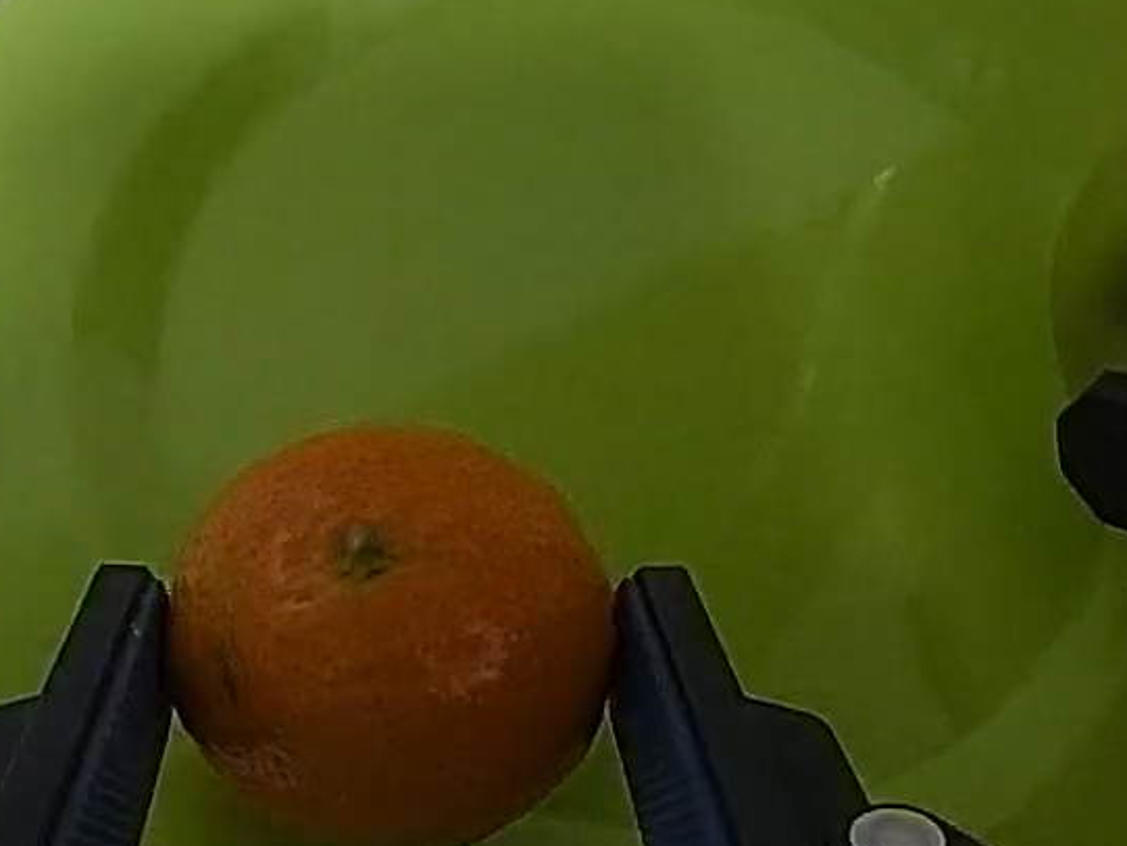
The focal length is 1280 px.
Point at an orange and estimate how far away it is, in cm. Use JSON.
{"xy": [386, 603], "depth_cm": 10.0}
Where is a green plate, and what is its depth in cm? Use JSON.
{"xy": [630, 132], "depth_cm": 19.1}
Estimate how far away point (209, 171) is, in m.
0.186
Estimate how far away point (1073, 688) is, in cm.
13.5
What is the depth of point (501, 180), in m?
0.187
